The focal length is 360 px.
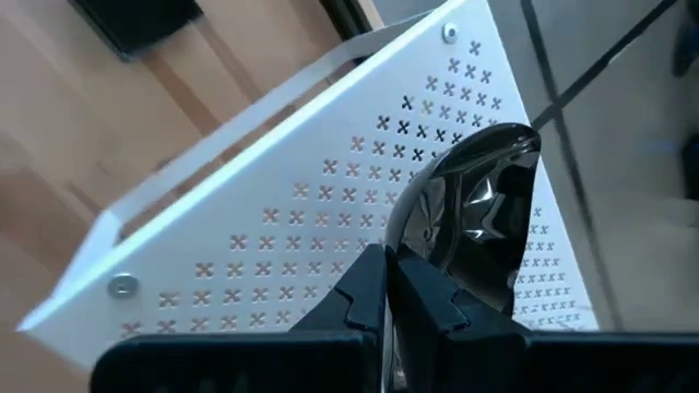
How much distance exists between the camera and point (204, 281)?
13.8cm

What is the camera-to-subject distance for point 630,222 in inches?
99.84

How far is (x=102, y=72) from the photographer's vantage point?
231 mm

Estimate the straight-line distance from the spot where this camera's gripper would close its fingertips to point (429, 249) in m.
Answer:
0.022

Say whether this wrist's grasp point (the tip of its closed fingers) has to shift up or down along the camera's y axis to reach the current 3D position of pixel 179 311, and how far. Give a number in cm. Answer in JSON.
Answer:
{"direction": "down", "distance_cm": 2.6}

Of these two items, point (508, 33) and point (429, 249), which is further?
point (508, 33)

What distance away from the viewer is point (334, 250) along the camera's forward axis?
16.4 centimetres

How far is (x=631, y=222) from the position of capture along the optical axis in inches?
100.23

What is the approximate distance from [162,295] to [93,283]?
0.022 m

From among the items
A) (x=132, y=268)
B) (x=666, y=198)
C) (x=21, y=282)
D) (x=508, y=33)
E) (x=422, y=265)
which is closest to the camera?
(x=422, y=265)

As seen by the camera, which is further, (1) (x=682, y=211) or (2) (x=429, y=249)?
(1) (x=682, y=211)

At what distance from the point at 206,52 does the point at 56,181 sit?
13.4 centimetres

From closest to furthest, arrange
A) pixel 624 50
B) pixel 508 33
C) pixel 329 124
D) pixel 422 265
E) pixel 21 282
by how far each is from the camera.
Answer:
pixel 422 265 → pixel 329 124 → pixel 21 282 → pixel 508 33 → pixel 624 50

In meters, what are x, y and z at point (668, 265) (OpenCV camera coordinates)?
(2.713, 0.596, 3.023)

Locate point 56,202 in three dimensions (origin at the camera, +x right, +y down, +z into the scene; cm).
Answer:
(-20.0, 0.4, 23.3)

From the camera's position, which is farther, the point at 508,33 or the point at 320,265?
the point at 508,33

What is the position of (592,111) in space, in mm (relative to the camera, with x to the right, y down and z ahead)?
(1377, -496, 2033)

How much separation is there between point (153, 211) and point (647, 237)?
3455mm

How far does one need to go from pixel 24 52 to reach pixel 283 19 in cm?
16.7

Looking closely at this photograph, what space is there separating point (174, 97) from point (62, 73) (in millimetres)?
64

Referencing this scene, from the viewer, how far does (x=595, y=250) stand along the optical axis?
2.354 m

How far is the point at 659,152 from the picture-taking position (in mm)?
2539

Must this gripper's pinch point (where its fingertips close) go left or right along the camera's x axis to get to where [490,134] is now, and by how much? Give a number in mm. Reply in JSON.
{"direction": "right", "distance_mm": 38}

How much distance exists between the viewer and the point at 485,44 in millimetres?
181

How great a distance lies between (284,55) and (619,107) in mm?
2572

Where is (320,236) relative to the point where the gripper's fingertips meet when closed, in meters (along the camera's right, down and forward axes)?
(-0.026, -0.001, 0.049)

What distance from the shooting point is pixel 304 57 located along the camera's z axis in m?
0.293
